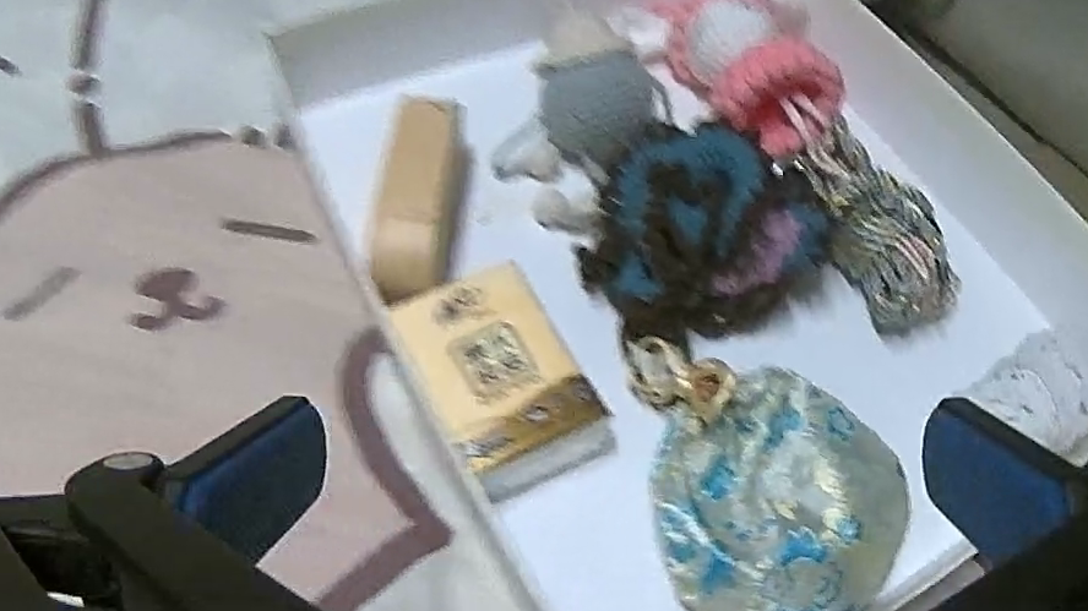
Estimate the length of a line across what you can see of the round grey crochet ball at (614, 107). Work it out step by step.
Physical size: about 5.1 cm
Edges: (543, 127), (658, 96)
Apparent size = sqrt((658 - 543)^2 + (127 - 96)^2) = 119 px
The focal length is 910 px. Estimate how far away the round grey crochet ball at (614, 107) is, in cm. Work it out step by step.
Distance = focal length * physical size / apparent size = 910 * 5.1 / 119 = 39.0 cm
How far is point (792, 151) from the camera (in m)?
0.38
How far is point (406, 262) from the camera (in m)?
0.31
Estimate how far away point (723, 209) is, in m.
0.33
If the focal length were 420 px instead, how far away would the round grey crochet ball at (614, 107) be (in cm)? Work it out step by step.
Distance = focal length * physical size / apparent size = 420 * 5.1 / 119 = 18.0 cm
